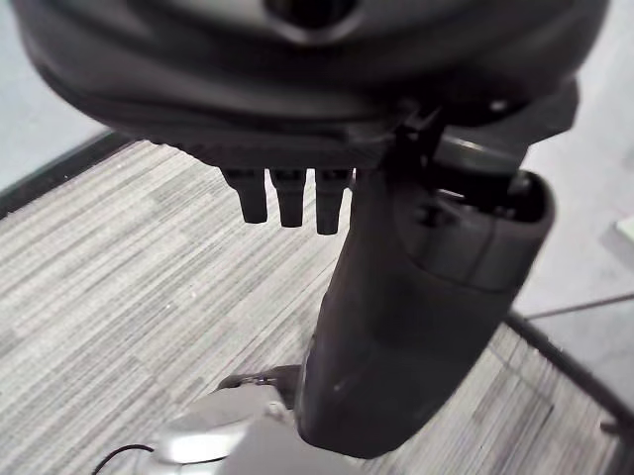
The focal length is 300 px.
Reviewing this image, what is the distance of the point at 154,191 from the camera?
656 millimetres

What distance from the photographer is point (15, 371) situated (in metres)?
0.502

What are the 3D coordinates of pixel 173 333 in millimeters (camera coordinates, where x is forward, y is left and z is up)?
(563, 271, -162)

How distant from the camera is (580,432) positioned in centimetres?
59.0

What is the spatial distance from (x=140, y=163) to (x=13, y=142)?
207 millimetres

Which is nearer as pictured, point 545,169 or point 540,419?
point 545,169

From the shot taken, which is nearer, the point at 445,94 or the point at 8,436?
the point at 445,94

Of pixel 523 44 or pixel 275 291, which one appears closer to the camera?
pixel 523 44

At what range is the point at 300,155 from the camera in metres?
0.065

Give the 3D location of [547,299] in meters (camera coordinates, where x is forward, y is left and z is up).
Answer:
(0.539, -0.410, -0.093)

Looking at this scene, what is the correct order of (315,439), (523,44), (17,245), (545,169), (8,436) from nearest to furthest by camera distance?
(523,44) → (315,439) → (545,169) → (8,436) → (17,245)

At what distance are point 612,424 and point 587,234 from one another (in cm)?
49.9

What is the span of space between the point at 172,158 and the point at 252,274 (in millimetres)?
334

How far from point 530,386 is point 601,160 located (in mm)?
481

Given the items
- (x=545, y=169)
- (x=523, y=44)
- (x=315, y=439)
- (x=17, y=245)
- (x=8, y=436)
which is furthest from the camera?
(x=17, y=245)

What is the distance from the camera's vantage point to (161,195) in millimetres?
657

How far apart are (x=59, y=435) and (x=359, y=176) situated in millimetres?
681

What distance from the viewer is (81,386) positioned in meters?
0.512

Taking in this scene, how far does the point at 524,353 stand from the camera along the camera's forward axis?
631 mm

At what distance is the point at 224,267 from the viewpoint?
2.044 feet

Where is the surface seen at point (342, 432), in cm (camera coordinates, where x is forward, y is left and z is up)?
(8.8, -0.7, -5.4)

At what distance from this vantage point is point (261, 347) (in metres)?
0.577

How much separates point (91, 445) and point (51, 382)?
12.8 cm
